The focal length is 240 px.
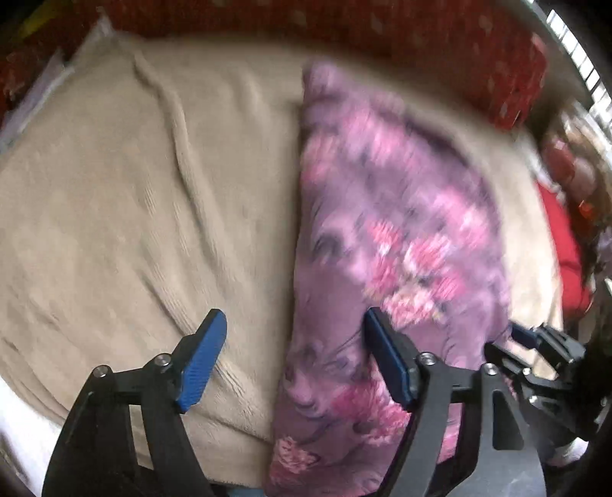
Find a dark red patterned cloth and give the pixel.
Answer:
(382, 31)

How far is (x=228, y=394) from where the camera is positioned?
4.32 inches

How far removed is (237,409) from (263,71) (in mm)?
302

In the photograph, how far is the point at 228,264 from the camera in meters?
0.135

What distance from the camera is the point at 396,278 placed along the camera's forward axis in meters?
0.119

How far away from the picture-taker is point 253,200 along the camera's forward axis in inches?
5.91

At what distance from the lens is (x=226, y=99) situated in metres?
0.179

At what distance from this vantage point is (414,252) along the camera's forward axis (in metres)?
0.125

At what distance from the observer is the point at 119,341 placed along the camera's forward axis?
0.107 m

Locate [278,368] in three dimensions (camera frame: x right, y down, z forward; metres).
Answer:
(-0.013, 0.066, 0.121)

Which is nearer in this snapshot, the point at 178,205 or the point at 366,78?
the point at 178,205

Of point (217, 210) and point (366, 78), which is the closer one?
point (217, 210)

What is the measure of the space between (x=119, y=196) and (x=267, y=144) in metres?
0.124

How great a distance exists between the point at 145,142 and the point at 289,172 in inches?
5.25

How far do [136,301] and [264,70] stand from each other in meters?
0.256

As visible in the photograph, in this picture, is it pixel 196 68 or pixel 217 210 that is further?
pixel 196 68

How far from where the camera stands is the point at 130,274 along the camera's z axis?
0.122m

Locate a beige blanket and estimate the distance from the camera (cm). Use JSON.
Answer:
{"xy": [145, 199], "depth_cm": 13.9}

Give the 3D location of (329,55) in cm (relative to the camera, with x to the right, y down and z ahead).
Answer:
(4.0, -27.6, 24.5)
